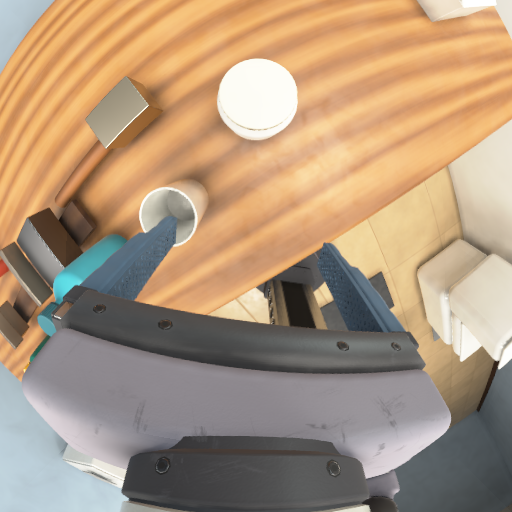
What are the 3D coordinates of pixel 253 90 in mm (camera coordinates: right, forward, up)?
(-2, 173, 141)

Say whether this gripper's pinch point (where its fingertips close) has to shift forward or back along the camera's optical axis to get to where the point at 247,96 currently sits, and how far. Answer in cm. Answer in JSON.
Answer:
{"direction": "back", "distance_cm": 3.3}

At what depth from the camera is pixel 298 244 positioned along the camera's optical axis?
1.164 feet

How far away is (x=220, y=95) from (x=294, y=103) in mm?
64

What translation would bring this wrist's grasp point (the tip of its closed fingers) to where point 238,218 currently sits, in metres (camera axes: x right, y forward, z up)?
(-0.019, 0.129, 0.041)

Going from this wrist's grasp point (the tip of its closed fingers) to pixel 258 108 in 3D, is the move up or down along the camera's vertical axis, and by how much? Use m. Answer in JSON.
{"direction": "up", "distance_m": 0.114}

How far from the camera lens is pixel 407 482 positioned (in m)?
2.943

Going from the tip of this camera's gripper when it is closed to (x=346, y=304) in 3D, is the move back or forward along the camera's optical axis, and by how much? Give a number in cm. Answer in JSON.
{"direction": "back", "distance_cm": 6.2}

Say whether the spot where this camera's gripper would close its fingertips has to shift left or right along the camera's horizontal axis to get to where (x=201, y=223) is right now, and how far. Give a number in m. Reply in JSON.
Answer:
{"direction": "left", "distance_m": 0.073}

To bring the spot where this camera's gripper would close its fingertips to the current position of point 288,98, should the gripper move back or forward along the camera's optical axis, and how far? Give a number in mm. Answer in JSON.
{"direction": "back", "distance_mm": 32}

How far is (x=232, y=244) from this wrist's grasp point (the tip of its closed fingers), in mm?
148

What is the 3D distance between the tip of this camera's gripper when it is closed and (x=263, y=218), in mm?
136

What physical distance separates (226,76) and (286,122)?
0.243 ft

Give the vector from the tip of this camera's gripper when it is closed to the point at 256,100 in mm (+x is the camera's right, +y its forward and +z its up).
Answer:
(6, -31, 121)

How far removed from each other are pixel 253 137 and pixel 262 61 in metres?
0.078

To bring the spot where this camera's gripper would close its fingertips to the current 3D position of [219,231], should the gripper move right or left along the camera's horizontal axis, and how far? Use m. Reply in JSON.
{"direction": "left", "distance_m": 0.047}

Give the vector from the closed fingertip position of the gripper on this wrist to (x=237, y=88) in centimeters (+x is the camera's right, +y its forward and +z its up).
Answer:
(-1.0, -3.6, 13.1)

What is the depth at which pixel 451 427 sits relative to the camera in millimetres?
3324

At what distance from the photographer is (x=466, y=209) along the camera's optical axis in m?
1.107

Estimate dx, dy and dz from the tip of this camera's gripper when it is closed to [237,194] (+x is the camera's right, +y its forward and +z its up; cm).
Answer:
(-2.0, 11.4, 7.2)
